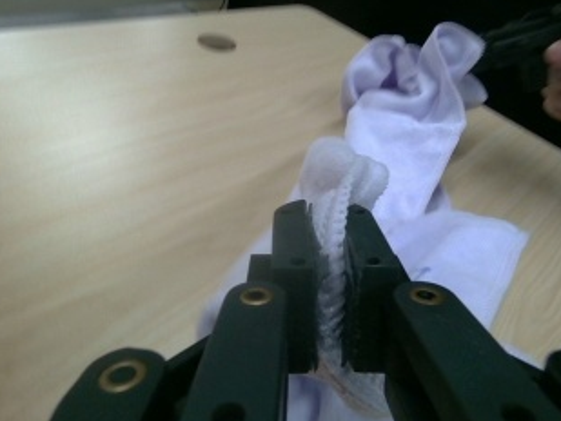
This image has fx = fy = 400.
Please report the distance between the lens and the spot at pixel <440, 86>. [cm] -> about 35.0cm
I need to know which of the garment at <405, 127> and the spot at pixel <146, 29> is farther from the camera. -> the spot at pixel <146, 29>
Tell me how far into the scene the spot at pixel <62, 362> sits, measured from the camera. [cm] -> about 19.6cm
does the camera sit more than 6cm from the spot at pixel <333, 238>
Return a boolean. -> true
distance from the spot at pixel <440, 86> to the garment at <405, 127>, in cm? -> about 5.4cm
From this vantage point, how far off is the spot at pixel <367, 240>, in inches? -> about 3.4in
